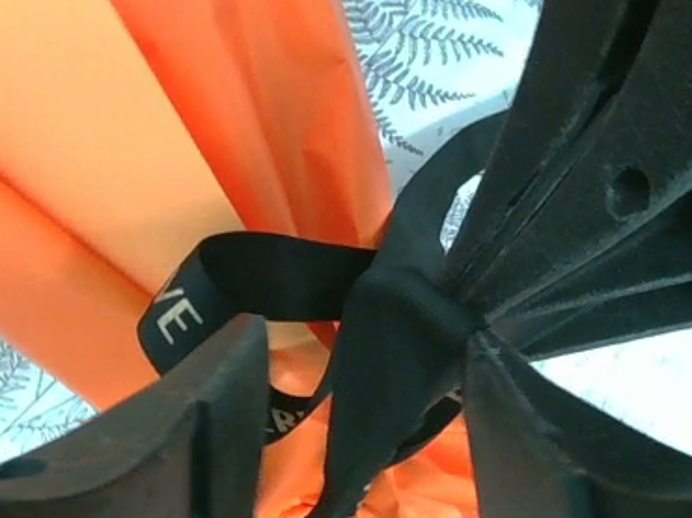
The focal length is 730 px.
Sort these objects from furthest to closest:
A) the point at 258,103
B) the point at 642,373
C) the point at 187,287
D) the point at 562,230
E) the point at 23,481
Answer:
1. the point at 642,373
2. the point at 258,103
3. the point at 187,287
4. the point at 562,230
5. the point at 23,481

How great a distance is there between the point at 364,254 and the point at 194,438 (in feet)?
0.501

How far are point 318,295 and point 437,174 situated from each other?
0.389 ft

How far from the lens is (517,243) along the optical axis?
143 millimetres

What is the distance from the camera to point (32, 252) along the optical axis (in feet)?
0.688

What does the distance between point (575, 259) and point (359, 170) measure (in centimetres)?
13.0

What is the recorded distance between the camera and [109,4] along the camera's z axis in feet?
0.556

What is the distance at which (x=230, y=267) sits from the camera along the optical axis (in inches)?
7.37

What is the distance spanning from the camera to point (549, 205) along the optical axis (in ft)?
0.447

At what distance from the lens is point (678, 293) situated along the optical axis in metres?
0.169

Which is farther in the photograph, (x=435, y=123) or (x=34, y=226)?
(x=435, y=123)

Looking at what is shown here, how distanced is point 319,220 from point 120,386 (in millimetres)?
85

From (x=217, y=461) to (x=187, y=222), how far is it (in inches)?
4.31

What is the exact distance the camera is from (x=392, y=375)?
0.156 metres

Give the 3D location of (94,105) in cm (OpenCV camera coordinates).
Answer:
(-6.4, -3.9, 18.5)

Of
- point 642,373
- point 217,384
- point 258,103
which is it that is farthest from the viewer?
point 642,373

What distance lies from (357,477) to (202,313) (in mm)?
55

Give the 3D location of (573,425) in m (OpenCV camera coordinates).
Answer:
(0.028, 0.020, 0.089)

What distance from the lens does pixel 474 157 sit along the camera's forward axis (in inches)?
13.26

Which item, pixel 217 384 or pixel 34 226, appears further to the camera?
pixel 34 226

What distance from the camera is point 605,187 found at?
0.126m

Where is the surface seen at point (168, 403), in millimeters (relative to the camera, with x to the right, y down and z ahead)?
(-24, 19, 98)
